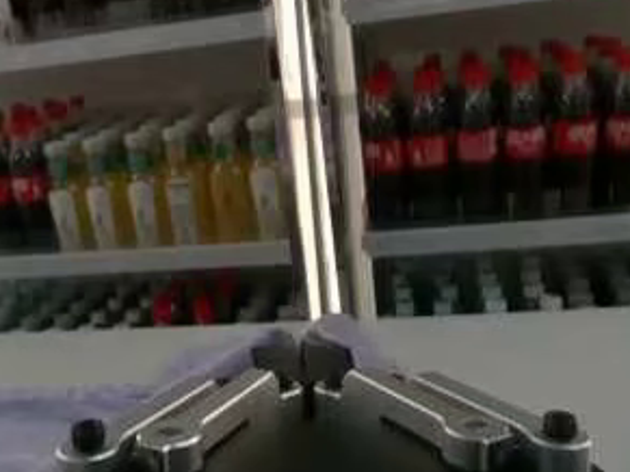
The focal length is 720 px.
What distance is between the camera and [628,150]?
104.6 centimetres

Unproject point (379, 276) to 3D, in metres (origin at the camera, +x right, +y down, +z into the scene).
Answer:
(0.118, 0.072, 1.336)

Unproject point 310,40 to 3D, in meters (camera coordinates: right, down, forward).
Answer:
(-0.007, -0.276, 0.999)

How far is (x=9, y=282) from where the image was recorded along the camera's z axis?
59.05 inches

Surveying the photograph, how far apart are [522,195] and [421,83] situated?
0.229m

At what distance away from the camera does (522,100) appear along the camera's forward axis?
105.4 cm

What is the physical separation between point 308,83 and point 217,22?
215mm

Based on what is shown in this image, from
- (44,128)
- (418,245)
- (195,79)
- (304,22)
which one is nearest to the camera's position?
(304,22)

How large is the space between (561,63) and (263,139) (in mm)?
466

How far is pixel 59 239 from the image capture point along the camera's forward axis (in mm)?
1238

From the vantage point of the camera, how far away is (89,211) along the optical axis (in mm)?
1216

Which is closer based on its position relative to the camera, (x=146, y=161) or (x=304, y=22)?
(x=304, y=22)

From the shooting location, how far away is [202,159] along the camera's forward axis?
118.9 cm

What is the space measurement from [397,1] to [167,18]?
38.2 cm

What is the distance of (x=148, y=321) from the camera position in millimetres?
1332

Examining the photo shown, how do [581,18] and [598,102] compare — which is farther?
[581,18]

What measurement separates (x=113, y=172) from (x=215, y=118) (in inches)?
7.87

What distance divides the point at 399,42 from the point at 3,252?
82.5 cm

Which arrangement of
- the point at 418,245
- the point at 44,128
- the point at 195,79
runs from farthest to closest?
1. the point at 195,79
2. the point at 44,128
3. the point at 418,245

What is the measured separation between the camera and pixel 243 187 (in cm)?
116.6

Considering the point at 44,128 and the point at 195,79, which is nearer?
the point at 44,128

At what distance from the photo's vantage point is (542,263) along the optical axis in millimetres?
1306

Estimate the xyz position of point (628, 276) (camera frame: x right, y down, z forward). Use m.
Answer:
(0.524, 0.065, 1.227)
